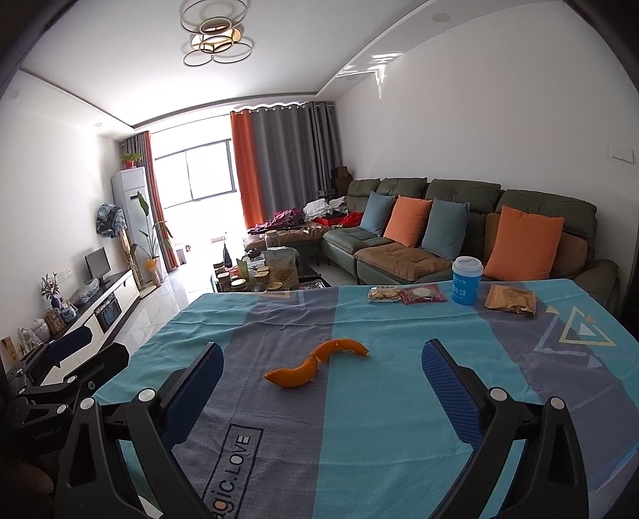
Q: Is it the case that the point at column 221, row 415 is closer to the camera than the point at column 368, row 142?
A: Yep
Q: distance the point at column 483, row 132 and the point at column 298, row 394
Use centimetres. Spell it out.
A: Two hundred five centimetres
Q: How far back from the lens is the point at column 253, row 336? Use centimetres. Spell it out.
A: Thirty-nine centimetres
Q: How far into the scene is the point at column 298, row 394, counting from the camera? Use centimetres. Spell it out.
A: Twenty-seven centimetres
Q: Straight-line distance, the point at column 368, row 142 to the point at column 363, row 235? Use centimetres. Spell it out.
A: One hundred sixty-one centimetres
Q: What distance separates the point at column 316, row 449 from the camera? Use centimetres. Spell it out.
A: Nineteen centimetres
